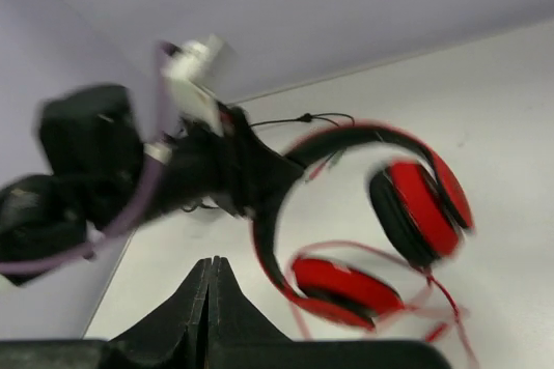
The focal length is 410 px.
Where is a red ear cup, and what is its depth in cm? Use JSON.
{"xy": [347, 294], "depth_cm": 29.9}
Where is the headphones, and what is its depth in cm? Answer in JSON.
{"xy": [420, 206], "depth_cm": 27.6}
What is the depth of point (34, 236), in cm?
29.9
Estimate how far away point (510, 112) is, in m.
0.50
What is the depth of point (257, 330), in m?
0.08
